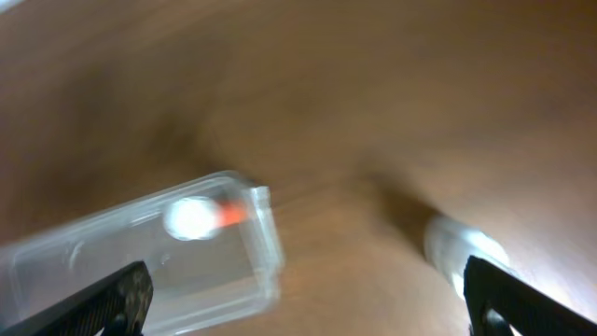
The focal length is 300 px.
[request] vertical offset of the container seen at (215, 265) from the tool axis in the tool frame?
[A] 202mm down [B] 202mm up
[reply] A
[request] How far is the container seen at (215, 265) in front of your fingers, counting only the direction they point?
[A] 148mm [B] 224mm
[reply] B
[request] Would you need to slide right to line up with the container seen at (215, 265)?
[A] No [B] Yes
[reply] A
